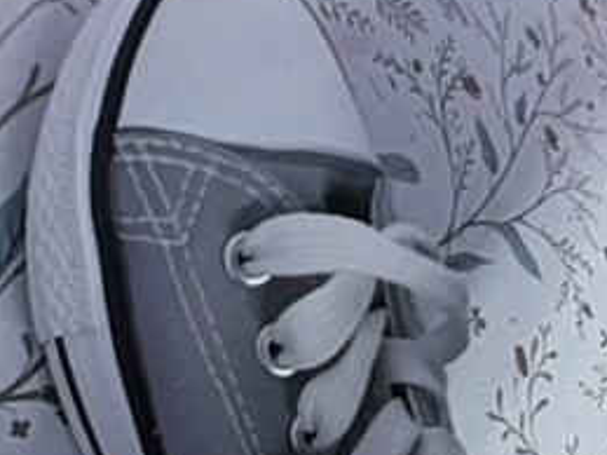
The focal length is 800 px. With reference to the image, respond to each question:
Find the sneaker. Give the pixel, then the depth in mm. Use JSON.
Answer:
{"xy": [179, 367], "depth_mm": 127}

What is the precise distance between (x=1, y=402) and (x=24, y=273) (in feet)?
0.088

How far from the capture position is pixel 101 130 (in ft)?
0.462

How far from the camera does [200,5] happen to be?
155mm

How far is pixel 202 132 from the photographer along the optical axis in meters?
0.141

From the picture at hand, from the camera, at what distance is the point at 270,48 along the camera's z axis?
0.160 metres

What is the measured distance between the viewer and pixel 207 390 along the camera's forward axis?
0.125 m

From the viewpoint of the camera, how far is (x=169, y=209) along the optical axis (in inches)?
5.26

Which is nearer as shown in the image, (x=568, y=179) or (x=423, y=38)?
(x=423, y=38)

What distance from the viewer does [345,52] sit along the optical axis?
25.3 centimetres

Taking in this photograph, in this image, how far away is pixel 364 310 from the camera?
13.4cm

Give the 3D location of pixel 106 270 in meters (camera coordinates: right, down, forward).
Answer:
(-0.034, 0.007, 0.136)

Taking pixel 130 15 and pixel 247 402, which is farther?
pixel 130 15

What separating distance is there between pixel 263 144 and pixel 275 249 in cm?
2.6

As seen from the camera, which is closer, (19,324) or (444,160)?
(19,324)

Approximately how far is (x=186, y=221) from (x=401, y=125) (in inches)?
5.52

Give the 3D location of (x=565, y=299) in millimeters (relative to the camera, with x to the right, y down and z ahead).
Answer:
(100, 26, 294)
